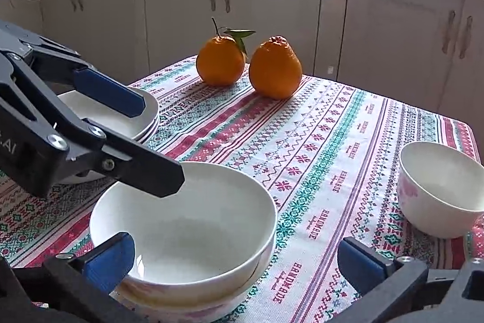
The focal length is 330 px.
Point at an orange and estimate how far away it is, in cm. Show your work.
Position in the image: (276, 67)
Endpoints: (258, 47), (291, 96)
Size in the image = √((291 - 258)² + (96 - 47)²) = 59 px
Physical size ≈ 8.8 cm
Depth = focal length · physical size / size in the image = 330 · 8.8 / 59 = 49.2 cm
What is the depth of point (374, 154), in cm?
37.8
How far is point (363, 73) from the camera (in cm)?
102.8
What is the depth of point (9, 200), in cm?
28.4
